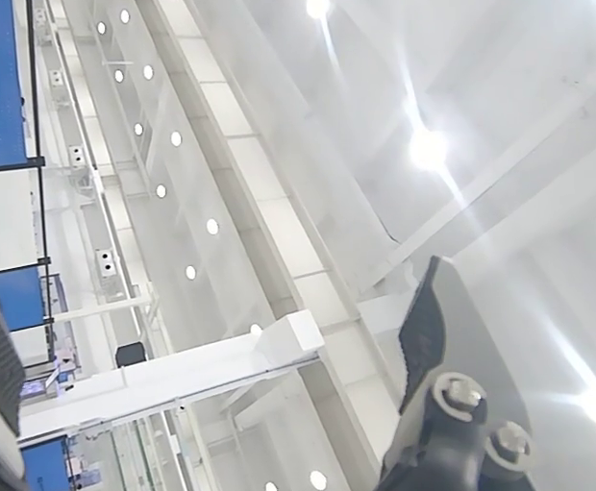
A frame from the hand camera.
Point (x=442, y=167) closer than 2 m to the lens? no
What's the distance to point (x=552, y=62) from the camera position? around 4.20 m
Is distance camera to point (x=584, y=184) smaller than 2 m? no
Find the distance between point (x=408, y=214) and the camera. around 5.53 m
